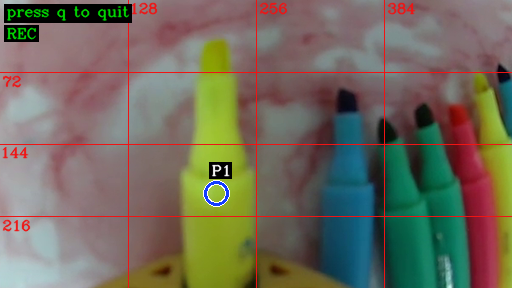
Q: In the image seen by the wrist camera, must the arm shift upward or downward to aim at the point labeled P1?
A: up
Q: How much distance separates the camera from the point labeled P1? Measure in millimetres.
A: 67
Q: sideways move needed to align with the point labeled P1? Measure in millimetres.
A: left by 4
